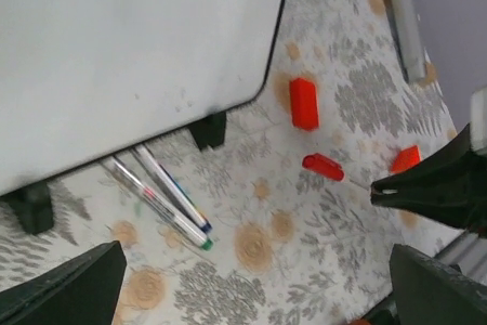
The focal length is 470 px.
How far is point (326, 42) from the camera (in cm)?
54.5
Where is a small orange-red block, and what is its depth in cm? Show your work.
Position in the image: (304, 109)
Opposite edges: (302, 78), (306, 130)
Size in pixels = √((306 - 302)² + (130 - 78)²) = 52 px
True size ≈ 5.5 cm
Depth = focal length · true size / size in pixels = 470 · 5.5 / 52 = 49.7 cm
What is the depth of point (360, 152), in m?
0.537
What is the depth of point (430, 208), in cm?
37.8
